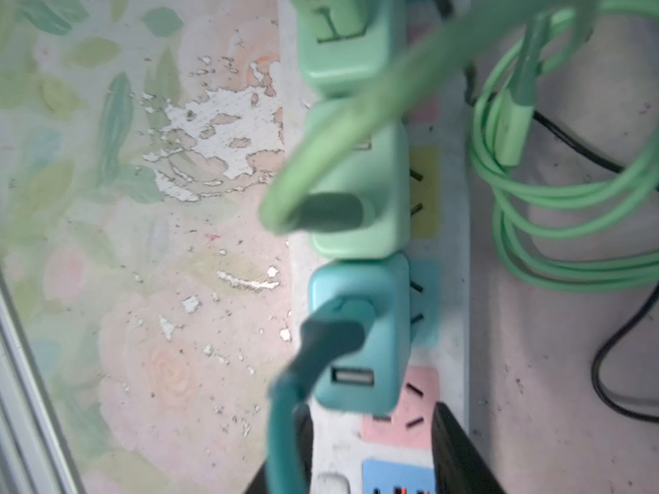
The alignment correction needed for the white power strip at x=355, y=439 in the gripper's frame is 0.2 in left and 1.8 in down.
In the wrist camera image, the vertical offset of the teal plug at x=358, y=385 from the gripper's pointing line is 0.7 in up.
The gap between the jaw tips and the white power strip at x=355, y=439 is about 2.0 in.
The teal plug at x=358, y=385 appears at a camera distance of 3.4 in.
